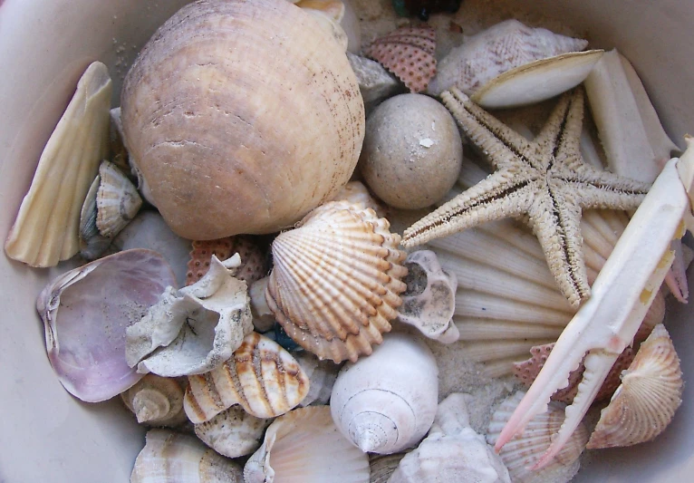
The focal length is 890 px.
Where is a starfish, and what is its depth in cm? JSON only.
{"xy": [532, 187], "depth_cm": 24.4}
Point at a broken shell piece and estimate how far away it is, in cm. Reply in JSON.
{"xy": [64, 176], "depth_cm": 23.8}
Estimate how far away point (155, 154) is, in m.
0.228
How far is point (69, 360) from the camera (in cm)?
23.7
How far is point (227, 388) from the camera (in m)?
0.238
